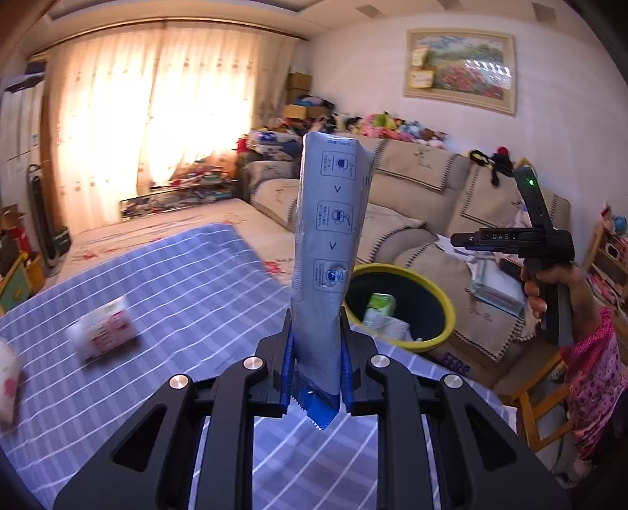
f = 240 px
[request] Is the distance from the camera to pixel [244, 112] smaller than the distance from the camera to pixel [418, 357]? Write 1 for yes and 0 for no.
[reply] 0
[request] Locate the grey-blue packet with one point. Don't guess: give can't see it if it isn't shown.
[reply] [332, 255]
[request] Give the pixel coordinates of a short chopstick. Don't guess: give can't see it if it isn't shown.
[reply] can't see it
